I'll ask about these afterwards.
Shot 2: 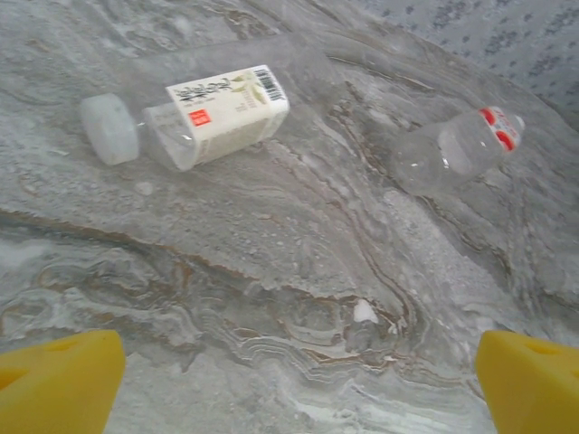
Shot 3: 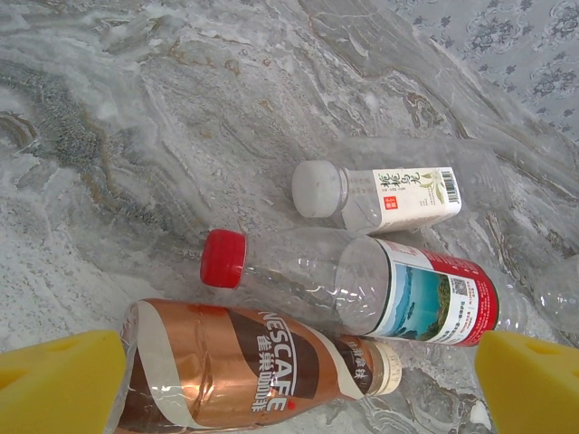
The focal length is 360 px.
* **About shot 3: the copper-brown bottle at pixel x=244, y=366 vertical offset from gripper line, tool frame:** 5.5cm down.
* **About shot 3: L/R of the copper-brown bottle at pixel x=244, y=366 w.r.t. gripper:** Left.
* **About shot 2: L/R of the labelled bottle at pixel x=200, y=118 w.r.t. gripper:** Left.
